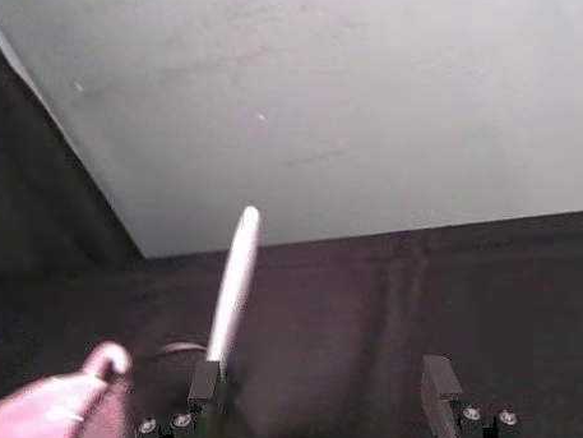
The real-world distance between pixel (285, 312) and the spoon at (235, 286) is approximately 9 inches.
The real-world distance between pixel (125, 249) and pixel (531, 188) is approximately 30 inches.
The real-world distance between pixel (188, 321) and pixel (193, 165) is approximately 18 inches.
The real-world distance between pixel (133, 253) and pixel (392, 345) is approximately 31 inches.
